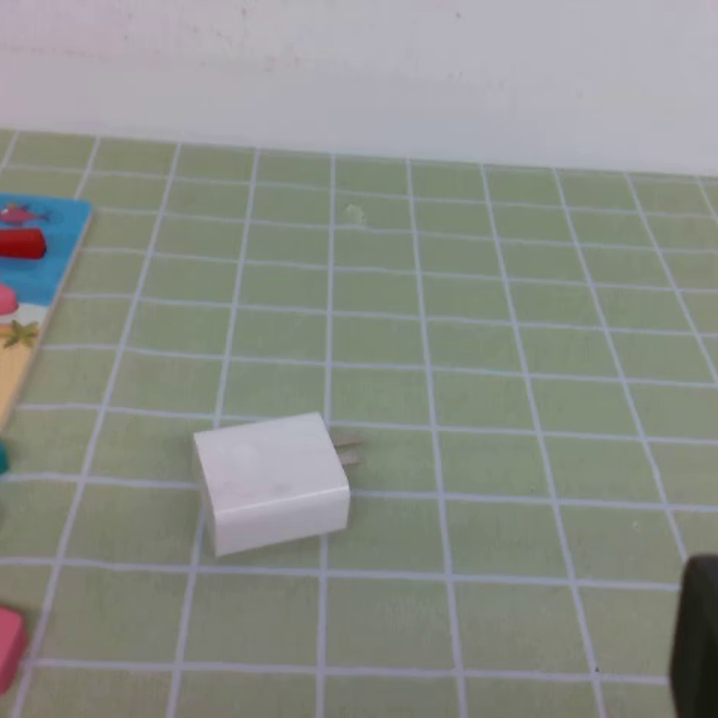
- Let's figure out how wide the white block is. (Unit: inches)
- 1.8 in
